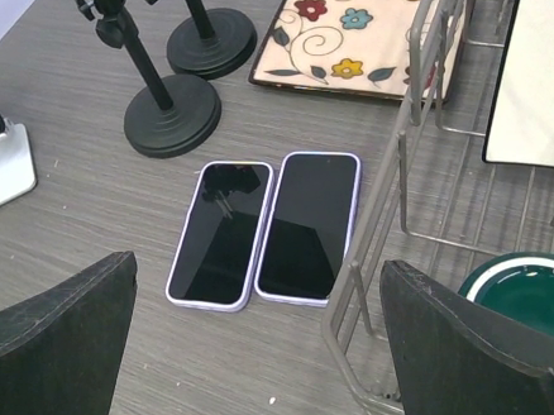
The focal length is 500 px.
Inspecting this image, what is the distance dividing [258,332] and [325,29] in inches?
13.71

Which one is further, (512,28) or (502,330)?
(512,28)

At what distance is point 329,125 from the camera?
0.505m

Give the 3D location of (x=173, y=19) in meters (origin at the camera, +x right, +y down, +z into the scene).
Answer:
(-0.136, -0.248, 0.650)

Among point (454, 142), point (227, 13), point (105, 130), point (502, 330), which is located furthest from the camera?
point (227, 13)

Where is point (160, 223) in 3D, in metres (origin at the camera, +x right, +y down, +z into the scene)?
(-0.116, 0.016, 0.487)

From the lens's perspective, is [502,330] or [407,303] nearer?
[502,330]

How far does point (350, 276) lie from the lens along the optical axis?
0.853ft

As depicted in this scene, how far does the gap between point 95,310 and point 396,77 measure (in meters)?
0.450

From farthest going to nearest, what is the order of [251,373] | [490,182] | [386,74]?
[386,74] → [490,182] → [251,373]

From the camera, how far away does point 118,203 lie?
1.677 ft

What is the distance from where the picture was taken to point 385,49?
52.9 cm

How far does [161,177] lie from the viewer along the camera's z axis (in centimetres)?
51.6

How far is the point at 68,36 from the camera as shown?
682 millimetres

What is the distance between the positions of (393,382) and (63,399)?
31.6 cm

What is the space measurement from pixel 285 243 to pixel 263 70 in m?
0.211

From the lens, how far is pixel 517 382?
69 mm

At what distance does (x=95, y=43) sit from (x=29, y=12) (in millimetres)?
168

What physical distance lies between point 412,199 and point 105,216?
0.304 meters

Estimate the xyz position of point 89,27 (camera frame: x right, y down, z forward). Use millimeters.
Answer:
(-262, -251, 682)

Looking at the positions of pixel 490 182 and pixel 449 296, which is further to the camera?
pixel 490 182

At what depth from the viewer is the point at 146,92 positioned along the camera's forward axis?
564mm

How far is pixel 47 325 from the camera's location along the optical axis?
0.297 feet
